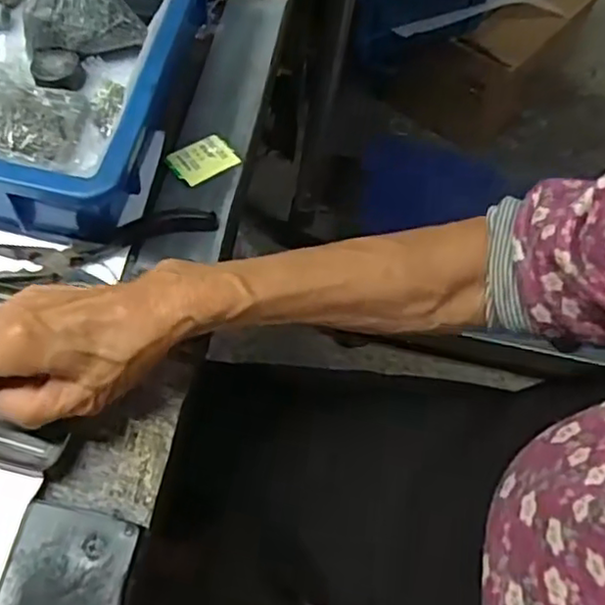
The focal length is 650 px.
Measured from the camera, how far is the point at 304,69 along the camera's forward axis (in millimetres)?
1234

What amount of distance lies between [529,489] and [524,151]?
139.5cm

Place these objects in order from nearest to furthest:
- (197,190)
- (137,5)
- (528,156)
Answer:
(197,190)
(137,5)
(528,156)

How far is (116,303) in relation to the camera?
30.8cm

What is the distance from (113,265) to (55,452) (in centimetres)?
12.3

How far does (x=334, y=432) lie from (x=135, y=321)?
0.21 meters

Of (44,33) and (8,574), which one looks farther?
(44,33)

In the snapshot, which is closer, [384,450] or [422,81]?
[384,450]

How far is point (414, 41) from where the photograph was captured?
50.28 inches

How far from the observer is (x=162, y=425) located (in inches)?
13.84

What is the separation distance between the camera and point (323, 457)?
0.47 m

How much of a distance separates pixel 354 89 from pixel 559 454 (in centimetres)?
115.1

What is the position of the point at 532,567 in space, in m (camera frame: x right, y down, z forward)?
(0.094, 0.110, 0.309)

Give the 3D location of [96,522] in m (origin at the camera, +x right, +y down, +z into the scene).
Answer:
(-0.099, 0.103, 0.312)

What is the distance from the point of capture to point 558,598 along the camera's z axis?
29.7cm

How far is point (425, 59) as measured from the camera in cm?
132.8

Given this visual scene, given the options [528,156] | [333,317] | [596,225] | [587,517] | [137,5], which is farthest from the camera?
[528,156]

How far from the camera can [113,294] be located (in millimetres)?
312

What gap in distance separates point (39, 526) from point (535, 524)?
224mm

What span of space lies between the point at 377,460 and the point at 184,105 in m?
0.29

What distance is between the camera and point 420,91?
140.9 centimetres

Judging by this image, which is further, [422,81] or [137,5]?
[422,81]

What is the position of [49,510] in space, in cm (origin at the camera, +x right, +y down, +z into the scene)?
(-12.3, 9.9, 31.2)
